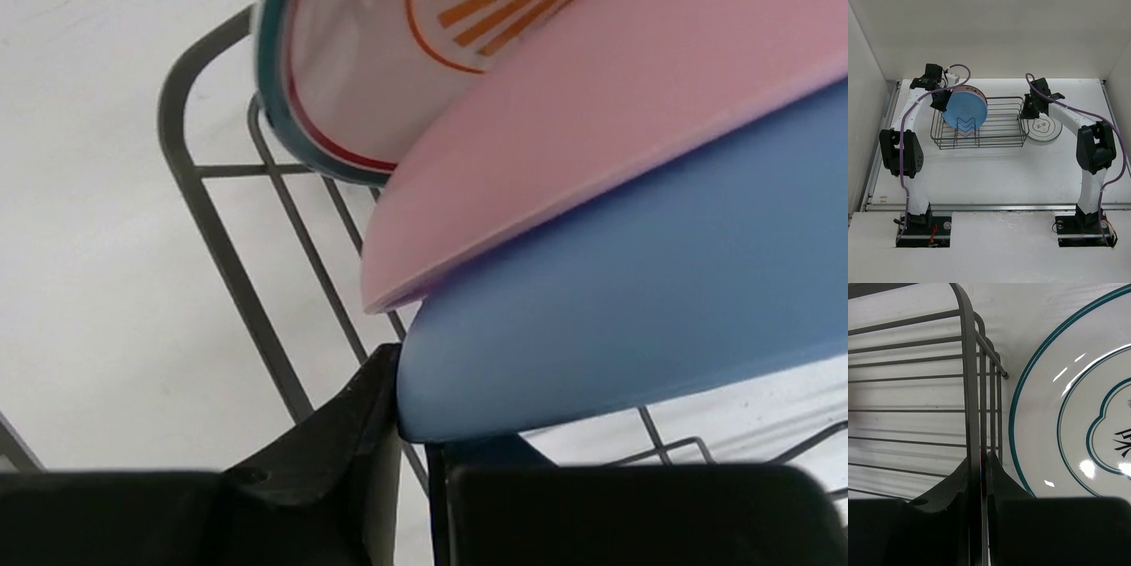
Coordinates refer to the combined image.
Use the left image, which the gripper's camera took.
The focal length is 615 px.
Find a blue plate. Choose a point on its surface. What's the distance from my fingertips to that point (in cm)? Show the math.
Where the fingertips would meet: pixel (415, 361), depth ≈ 14.9 cm
Blue plate: pixel (685, 302), depth ≈ 7.3 cm
Forward = object depth - fingertip depth = 7.3 - 14.9 = -7.6 cm
Right of the fingertips ≈ 3.5 cm
Down from the fingertips ≈ -1.5 cm
Distance = √(forward² + right² + down²) = √((-7.6)² + 3.5² + (-1.5)²) = 8.5 cm
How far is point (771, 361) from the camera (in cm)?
6.7
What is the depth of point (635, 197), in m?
0.078
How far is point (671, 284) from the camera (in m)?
0.074
